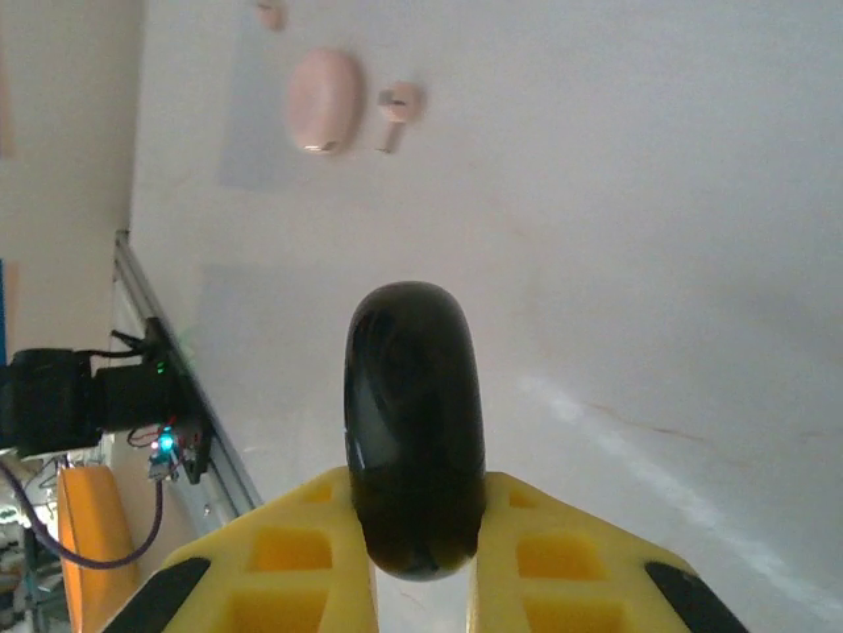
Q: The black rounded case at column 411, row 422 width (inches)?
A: The black rounded case at column 411, row 422: about 0.8 in.
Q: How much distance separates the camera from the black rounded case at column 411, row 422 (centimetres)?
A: Maybe 6.9 cm.
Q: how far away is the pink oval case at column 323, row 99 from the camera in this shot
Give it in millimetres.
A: The camera is 238 mm from the pink oval case at column 323, row 99.
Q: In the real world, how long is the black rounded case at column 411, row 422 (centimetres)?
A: Around 4.4 cm long.
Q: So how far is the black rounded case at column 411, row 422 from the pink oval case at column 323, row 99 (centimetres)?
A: Close to 20.9 cm.
